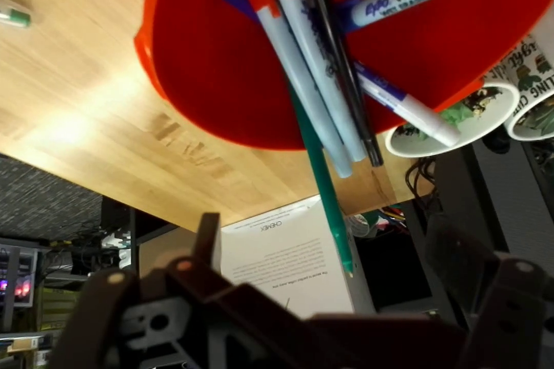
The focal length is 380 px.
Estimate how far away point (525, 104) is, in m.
0.236
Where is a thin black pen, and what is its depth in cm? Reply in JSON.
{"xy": [362, 120], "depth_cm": 17.3}
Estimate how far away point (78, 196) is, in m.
2.566
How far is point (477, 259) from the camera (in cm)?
12.5
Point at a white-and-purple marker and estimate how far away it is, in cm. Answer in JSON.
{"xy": [419, 116], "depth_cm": 16.8}
